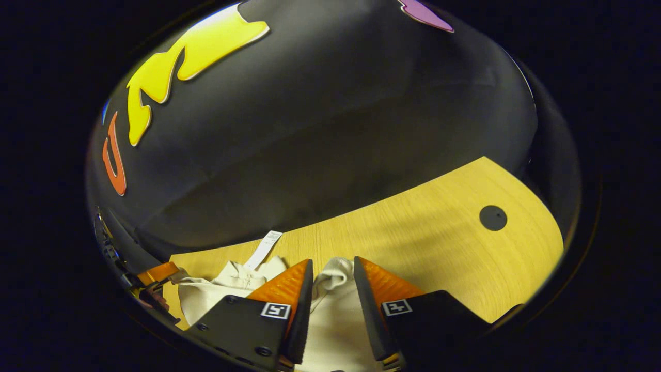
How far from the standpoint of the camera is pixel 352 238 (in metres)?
0.254

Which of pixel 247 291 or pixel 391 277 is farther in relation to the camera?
pixel 247 291

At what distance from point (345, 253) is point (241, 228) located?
23.1cm

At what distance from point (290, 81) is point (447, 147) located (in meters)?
0.288

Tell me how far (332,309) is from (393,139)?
11.07 inches

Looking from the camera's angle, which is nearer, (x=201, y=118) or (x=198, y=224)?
(x=201, y=118)

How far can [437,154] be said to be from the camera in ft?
0.827

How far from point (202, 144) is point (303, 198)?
20.2 centimetres

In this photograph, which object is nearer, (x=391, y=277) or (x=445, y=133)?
(x=391, y=277)

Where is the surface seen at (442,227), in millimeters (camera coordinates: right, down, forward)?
(167, 64, 201)

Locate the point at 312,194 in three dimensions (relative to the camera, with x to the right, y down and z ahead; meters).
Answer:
(-0.031, 0.009, 0.275)

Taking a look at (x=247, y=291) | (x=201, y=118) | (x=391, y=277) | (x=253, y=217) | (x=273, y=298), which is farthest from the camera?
(x=253, y=217)

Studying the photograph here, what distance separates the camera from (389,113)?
0.658 ft

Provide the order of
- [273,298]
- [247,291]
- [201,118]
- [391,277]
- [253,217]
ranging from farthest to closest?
[253,217], [247,291], [201,118], [391,277], [273,298]

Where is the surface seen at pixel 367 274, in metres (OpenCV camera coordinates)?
(0.028, 0.073, 0.109)

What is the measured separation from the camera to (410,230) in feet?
0.733

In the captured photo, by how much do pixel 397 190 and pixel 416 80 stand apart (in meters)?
0.222

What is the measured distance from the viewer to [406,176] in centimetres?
27.5

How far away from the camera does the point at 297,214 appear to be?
302mm

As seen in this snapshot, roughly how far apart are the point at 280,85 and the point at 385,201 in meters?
0.270

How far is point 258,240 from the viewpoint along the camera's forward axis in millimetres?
326

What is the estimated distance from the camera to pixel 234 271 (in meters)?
0.259

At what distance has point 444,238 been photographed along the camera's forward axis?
0.608 feet
